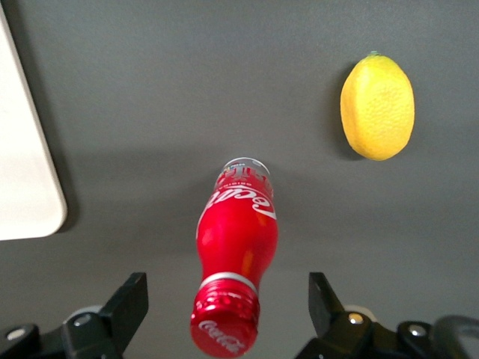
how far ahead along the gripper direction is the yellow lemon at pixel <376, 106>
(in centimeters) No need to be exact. The forward distance from the fingertips along the tool axis to the yellow lemon at pixel <376, 106> is 7 centimeters.
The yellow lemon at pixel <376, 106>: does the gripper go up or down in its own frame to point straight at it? In the gripper's own frame, the vertical direction toward the yellow lemon at pixel <376, 106> is up.
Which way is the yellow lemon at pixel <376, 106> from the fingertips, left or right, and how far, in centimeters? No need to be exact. The sideways correction needed to align the end effector with the yellow lemon at pixel <376, 106> is 11 centimeters to the right.
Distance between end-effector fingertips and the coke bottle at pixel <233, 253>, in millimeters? The coke bottle at pixel <233, 253> is located 27 millimeters from the end effector's fingertips.
